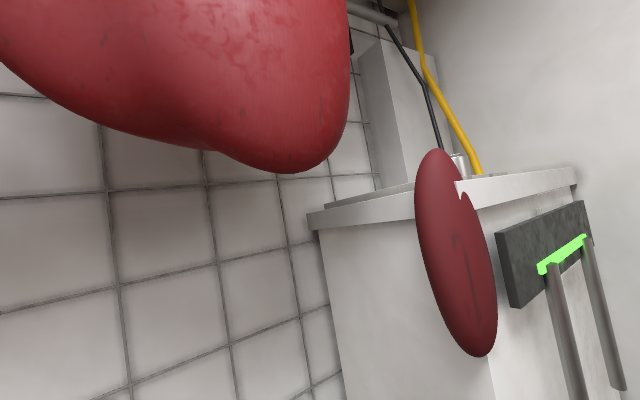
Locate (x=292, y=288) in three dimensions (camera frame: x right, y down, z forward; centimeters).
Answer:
(-11.9, 38.4, 116.0)

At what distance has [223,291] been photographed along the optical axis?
3.296 feet

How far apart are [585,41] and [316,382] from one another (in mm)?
1889

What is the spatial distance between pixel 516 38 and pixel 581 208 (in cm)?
90.0

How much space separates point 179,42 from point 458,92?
1647mm

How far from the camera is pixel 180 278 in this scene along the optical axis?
934 millimetres

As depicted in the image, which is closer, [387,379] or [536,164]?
[387,379]

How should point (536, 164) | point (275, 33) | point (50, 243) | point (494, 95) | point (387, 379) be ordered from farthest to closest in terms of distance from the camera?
1. point (494, 95)
2. point (536, 164)
3. point (387, 379)
4. point (50, 243)
5. point (275, 33)

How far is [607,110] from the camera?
1.133 metres

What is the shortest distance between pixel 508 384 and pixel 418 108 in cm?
132.3

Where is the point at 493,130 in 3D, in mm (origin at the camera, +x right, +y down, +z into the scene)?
(970, -388, 1492)

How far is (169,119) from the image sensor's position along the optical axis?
47.8 cm

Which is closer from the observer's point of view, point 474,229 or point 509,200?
point 474,229

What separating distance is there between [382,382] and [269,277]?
1.899 ft

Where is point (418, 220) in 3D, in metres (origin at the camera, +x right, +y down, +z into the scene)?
(0.250, 0.052, 0.677)

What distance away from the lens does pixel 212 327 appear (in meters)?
0.966

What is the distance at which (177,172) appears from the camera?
98.0 cm

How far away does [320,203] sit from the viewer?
1.309m

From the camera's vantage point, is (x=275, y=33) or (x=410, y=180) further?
(x=410, y=180)

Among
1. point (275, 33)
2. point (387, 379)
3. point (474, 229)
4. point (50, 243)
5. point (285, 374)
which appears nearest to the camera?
point (275, 33)

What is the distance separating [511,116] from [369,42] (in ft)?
3.100

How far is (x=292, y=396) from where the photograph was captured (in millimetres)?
1088

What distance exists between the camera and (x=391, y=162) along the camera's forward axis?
4.835 feet
